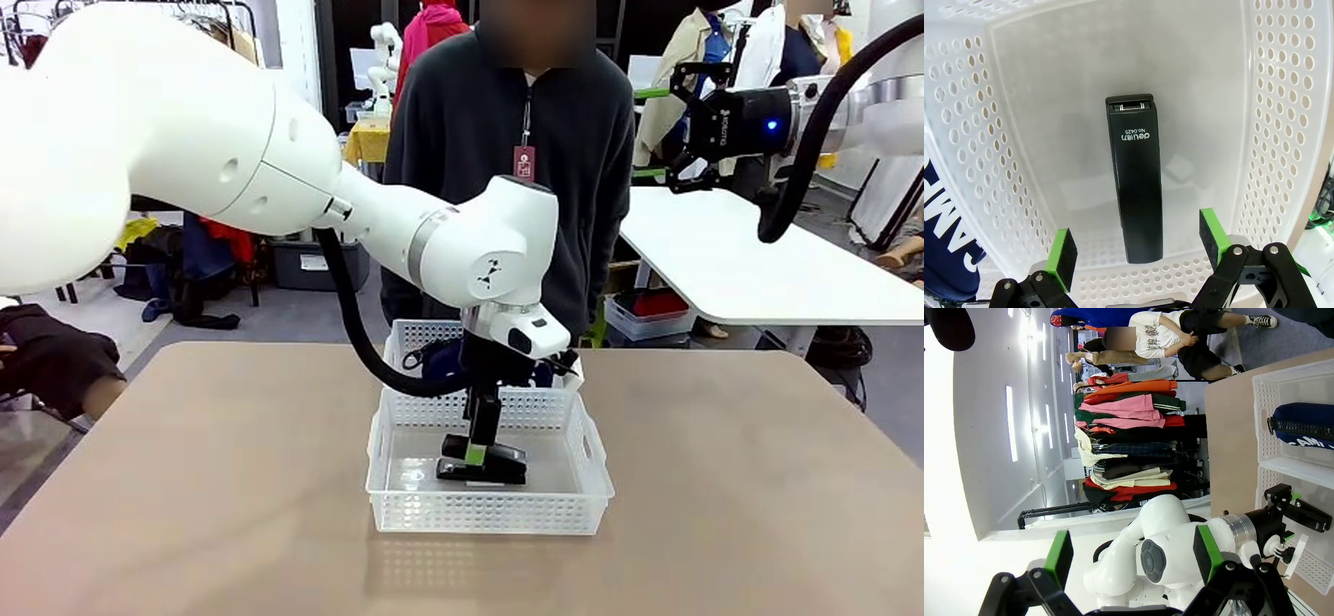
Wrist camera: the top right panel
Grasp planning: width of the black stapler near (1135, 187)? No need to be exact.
0.03 m
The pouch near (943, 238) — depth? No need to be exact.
0.14 m
